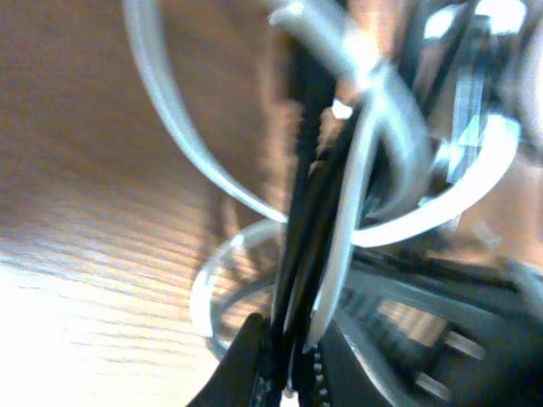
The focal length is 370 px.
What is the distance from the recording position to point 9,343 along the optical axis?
0.104 metres

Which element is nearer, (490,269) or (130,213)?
(130,213)

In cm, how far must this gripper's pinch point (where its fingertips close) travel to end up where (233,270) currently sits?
5.1

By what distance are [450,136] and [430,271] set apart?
0.246ft

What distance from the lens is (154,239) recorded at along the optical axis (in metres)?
0.120

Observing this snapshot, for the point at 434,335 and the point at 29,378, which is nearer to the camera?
the point at 29,378

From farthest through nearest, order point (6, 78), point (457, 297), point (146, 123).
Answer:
1. point (457, 297)
2. point (146, 123)
3. point (6, 78)

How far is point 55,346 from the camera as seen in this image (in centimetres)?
11.1

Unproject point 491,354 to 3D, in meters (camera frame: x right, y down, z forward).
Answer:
(0.077, 0.053, 0.123)

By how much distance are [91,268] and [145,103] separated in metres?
0.051

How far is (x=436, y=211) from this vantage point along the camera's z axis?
183 millimetres

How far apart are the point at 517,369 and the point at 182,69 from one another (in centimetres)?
14.5

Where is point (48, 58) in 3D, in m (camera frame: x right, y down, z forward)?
(-0.053, -0.034, 0.089)

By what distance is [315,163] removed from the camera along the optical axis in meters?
0.137

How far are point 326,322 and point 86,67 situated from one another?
0.086 meters

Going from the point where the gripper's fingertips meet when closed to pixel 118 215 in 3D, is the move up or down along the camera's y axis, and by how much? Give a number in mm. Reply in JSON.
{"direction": "up", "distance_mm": 30}

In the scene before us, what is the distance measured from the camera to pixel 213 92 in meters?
0.116

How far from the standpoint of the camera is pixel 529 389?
0.117 metres

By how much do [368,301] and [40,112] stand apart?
122mm

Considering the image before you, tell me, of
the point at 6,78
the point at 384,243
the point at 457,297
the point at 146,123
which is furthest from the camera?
the point at 384,243

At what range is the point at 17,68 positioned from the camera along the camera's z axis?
0.087 meters

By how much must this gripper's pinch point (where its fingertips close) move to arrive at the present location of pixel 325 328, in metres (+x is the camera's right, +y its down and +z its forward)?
(0.008, -0.006, -0.014)

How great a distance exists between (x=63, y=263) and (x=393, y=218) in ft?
0.417

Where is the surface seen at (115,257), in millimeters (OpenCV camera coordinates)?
(-47, 16, 114)

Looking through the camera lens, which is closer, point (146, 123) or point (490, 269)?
point (146, 123)

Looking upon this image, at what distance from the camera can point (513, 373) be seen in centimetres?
11.9

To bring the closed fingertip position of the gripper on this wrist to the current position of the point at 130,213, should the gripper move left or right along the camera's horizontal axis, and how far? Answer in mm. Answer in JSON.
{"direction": "left", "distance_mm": 46}
